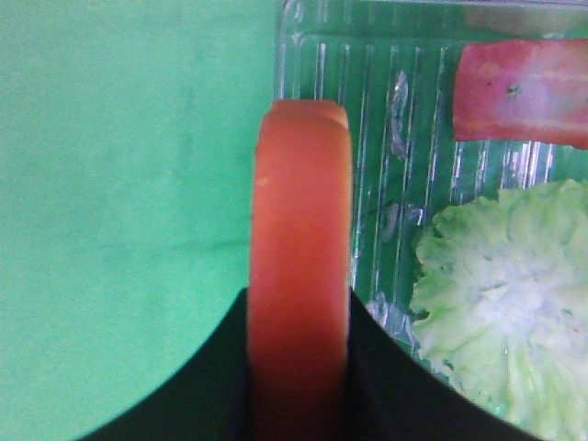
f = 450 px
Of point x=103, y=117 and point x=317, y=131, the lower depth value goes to point x=317, y=131.
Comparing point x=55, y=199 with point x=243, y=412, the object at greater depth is point x=55, y=199.
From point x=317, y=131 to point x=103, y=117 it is 164 millimetres.
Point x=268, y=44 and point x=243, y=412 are 166 millimetres apart.
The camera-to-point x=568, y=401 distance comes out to 188 millimetres.
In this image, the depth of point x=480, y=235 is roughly 213 millimetres.
